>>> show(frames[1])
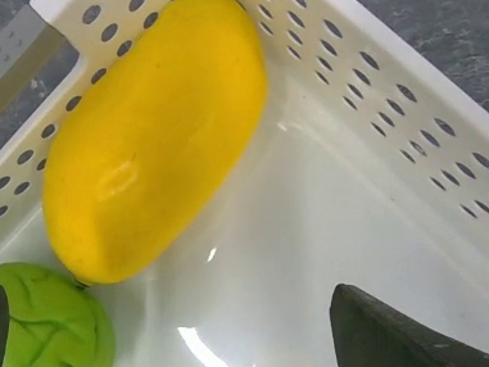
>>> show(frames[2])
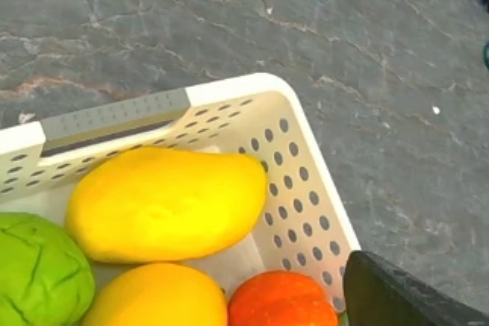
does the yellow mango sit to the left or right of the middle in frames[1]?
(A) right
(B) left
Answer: (B)
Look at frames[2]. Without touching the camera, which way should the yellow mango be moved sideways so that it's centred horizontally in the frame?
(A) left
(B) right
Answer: (B)
